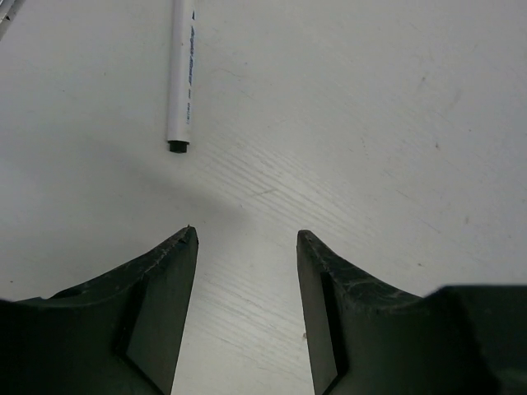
Tell me the distance from the viewpoint to the thin white pen. (in inches) 7.4 inches
Is the thin white pen positioned to the left or right of the gripper in this frame? left
